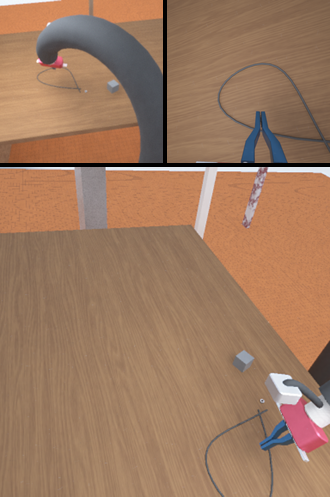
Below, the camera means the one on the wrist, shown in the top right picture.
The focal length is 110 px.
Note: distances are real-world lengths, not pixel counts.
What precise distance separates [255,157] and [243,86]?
0.508 ft

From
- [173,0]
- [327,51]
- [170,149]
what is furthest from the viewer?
[173,0]

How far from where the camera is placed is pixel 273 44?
25.9 cm

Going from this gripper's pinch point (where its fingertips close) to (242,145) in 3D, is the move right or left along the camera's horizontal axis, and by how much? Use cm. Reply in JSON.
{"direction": "left", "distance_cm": 3.3}

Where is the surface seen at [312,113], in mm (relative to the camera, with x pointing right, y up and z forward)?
(131, -65, 223)

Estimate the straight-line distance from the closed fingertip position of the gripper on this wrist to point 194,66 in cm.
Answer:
22.4

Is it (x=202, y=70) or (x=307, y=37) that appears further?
(x=202, y=70)

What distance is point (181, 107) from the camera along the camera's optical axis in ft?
0.921

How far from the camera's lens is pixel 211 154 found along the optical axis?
0.250m

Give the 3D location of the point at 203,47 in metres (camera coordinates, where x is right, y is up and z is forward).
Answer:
(-0.122, 0.092, 0.294)

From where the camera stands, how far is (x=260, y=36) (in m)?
0.268

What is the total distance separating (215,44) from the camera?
288 mm

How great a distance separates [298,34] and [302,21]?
0.112 ft

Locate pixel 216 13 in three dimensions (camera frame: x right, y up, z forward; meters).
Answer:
(-0.088, 0.188, 0.301)

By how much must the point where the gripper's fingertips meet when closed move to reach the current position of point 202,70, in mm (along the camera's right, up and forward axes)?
(-138, 79, 116)

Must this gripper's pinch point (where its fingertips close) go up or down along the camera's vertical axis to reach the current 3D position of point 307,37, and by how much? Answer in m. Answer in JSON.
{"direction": "up", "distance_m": 0.151}

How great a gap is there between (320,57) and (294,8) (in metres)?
0.133

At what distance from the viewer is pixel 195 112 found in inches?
10.69

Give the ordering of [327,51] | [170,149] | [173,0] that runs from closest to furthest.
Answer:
[327,51]
[170,149]
[173,0]

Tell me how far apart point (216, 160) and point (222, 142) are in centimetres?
4.2

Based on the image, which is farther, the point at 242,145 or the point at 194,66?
the point at 194,66

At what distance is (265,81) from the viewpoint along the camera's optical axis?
250mm

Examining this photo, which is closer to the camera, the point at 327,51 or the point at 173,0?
the point at 327,51

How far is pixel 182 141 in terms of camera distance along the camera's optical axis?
0.267 meters

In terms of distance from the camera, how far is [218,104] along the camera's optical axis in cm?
26.3

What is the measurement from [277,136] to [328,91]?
141 millimetres

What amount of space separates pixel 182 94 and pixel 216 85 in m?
0.098
